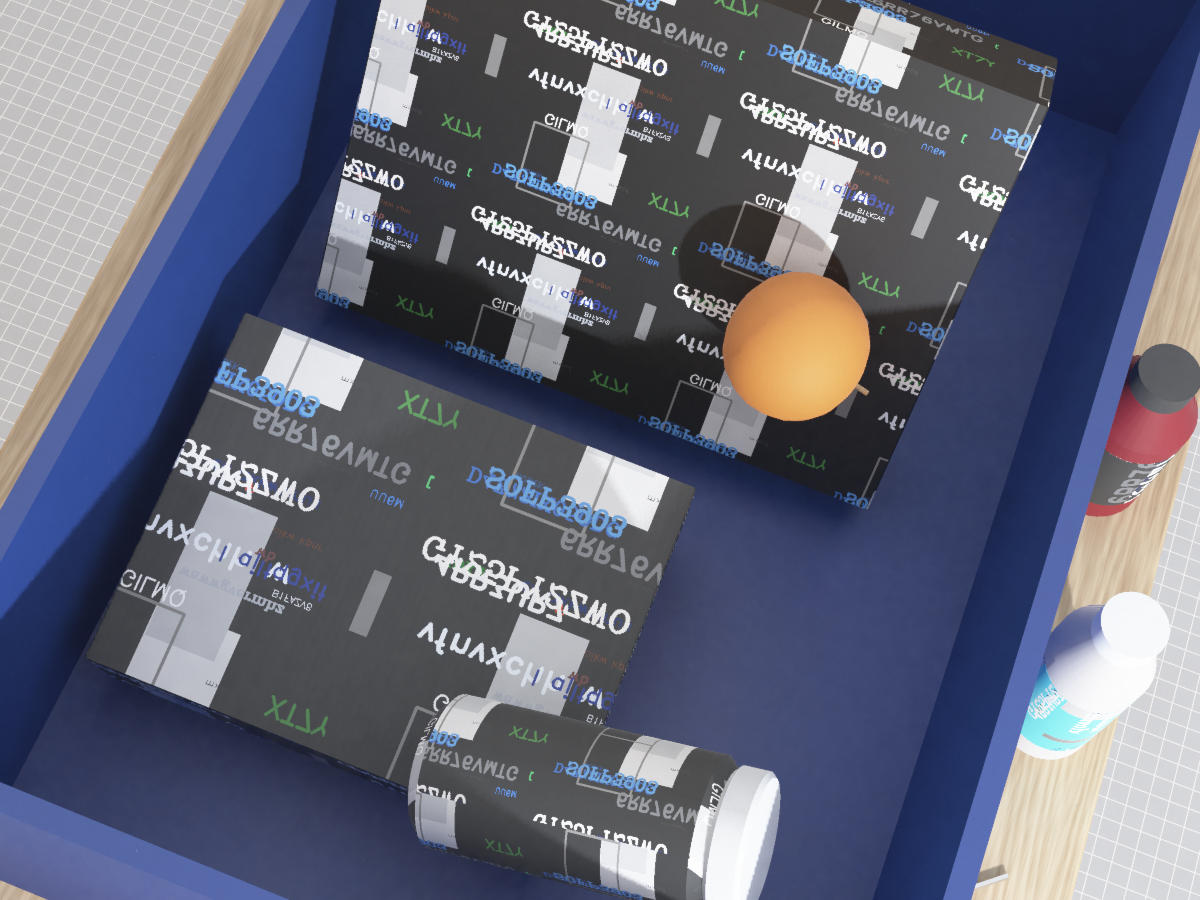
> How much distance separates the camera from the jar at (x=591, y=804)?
78.2 cm
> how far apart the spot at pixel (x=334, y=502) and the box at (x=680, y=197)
20.7 cm
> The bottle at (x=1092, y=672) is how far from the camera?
87.3 cm
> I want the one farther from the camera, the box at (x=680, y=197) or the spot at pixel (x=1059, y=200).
the spot at pixel (x=1059, y=200)
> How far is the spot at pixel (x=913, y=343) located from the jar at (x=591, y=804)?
27.3 cm
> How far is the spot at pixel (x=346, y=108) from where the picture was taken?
102.9 cm
